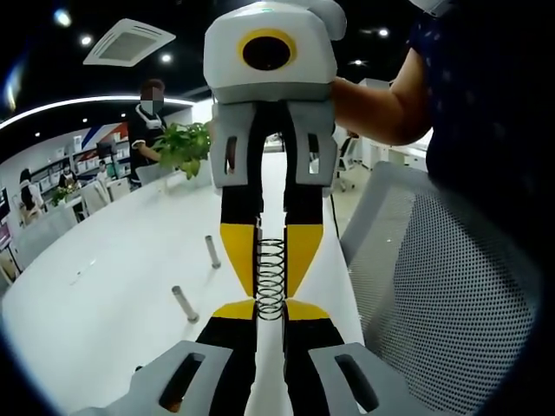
Operator: Which is farther from the spot the photo was taken from, pixel (x=225, y=262) or pixel (x=362, y=105)?
Robot: Pixel (x=225, y=262).
Operator: What distance separates pixel (x=349, y=261) from the camera in millimetres?
Robot: 311 mm.
Operator: What's the 3D distance pixel (x=138, y=191) to pixel (x=225, y=262) in millimetres?
Robot: 1025 mm.
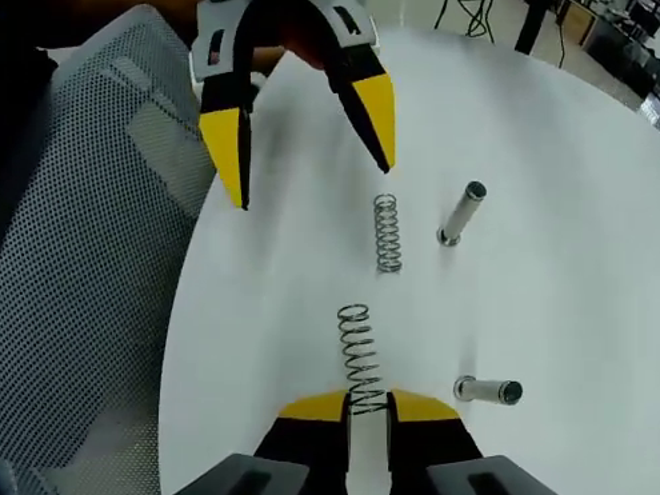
Operator: Which is farther from the spot the photo was taken from, pixel (x=282, y=195) or the spring @ (x=359, y=350)?
Robot: Pixel (x=282, y=195).
Operator: What distance separates the pins @ (x=460, y=215) from the camera in millimetres?
Robot: 154 mm.
Operator: What's the 3D distance pixel (x=566, y=204) to the pins @ (x=460, y=215) in millimetres?
Robot: 151 mm.
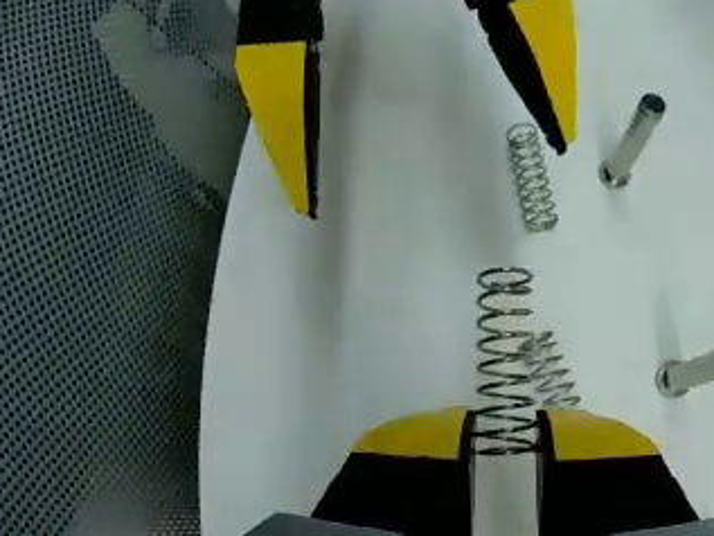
Operator: Which is farther from the spot the photo was taken from, pixel (x=325, y=52) or pixel (x=372, y=347)?
Robot: Pixel (x=325, y=52).
Operator: What distance separates pixel (x=692, y=104) from the camera in millimetres?
Robot: 211 mm.
Operator: What's the 3D distance pixel (x=325, y=52) to pixel (x=201, y=442) in millimetres?
Robot: 222 mm.
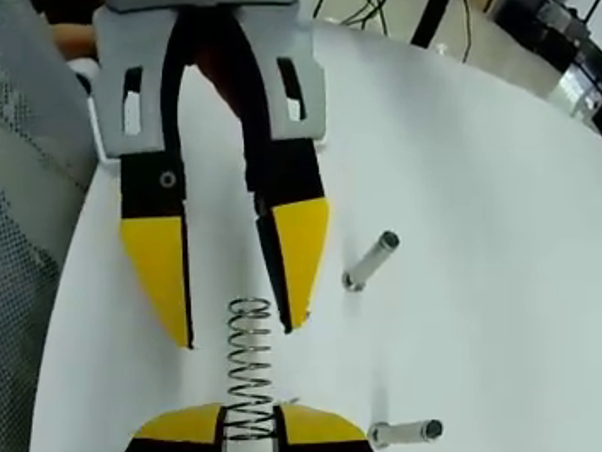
Operator: Which is farther from the spot the photo was taken from, pixel (x=510, y=67) or pixel (x=534, y=283)?
Robot: Pixel (x=510, y=67).
Operator: What distance separates pixel (x=118, y=246) from the camera in millimetres?
Robot: 216 mm.
Operator: What's the 3D distance pixel (x=377, y=215) to pixel (x=510, y=67) in millimetres?
Robot: 3710 mm.
